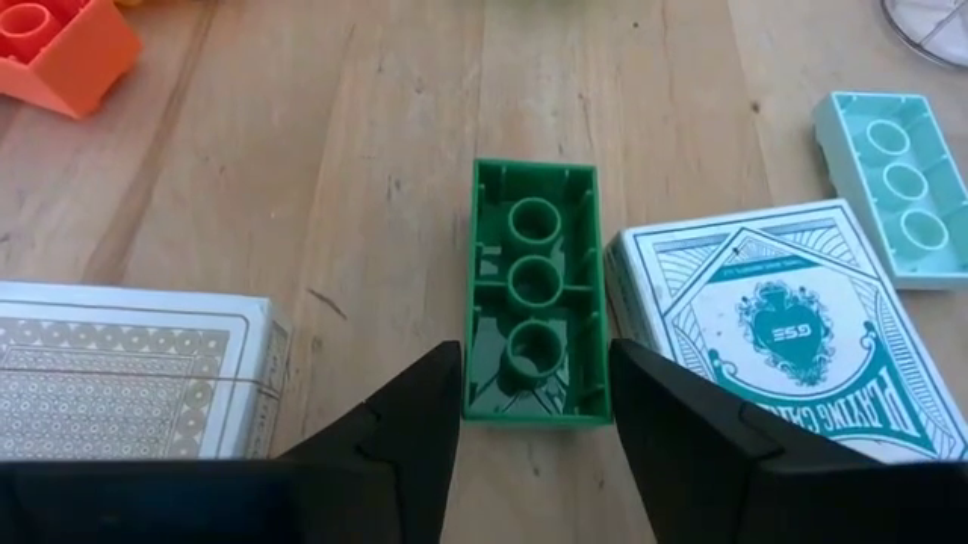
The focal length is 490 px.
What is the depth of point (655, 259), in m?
0.12
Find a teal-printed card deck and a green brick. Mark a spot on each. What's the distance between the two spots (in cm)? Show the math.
Teal-printed card deck: pixel (750, 293), depth ≈ 11.8 cm
Green brick: pixel (536, 372), depth ≈ 11.2 cm
Difference across the image ≈ 5.6 cm
Depth difference = 11.8 - 11.2 = 0.6 cm
Distance = sqrt(difference across the image^2 + depth difference^2) = sqrt(5.6^2 + 0.6^2) = 5.6 cm
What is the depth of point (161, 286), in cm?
12.9
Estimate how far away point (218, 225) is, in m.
0.14
